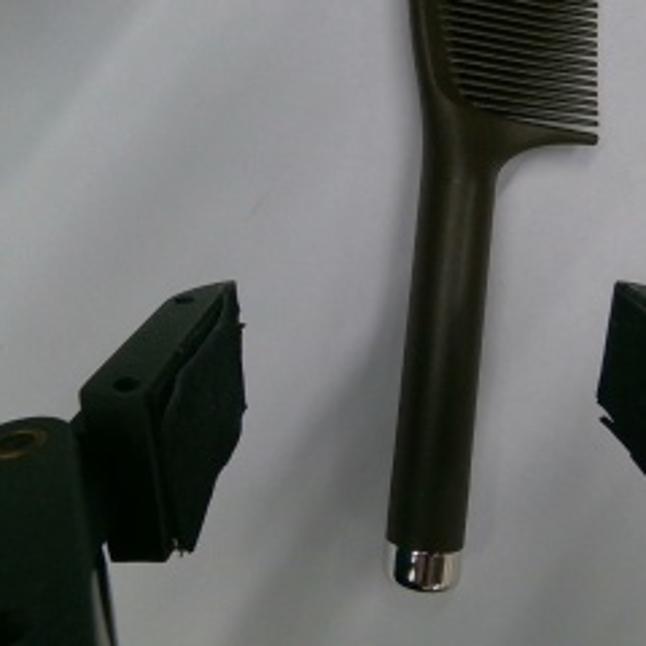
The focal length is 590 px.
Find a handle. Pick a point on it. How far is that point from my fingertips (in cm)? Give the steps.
Where the fingertips would meet: at (440, 333), depth ≈ 11.2 cm
Handle: at (456, 192), depth ≈ 13.9 cm
Forward = object depth − fingertip depth = 13.9 − 11.2 = 2.7 cm
Right of the fingertips ≈ 0.6 cm
Down from the fingertips ≈ -3.3 cm
Distance = √(forward² + right² + down²) = √(2.7² + 0.6² + (-3.3)²) = 4.3 cm
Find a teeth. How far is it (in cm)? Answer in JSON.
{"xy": [520, 41], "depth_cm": 14.8}
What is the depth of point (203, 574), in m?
0.150
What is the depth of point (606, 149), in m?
0.157
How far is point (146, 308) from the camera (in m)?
0.149
